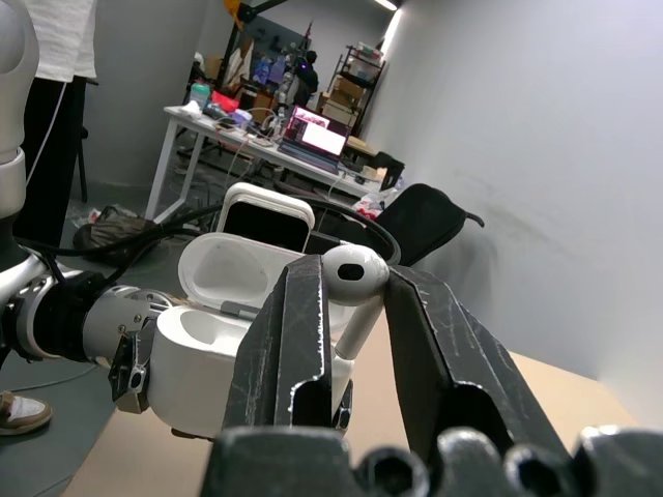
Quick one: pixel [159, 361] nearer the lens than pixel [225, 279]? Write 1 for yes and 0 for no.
1
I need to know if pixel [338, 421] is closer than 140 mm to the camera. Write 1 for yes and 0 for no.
0
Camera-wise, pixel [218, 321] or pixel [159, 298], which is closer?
pixel [218, 321]
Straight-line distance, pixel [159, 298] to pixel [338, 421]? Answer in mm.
159 mm
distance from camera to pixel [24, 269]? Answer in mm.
281 mm
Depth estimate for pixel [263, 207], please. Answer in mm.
188 mm
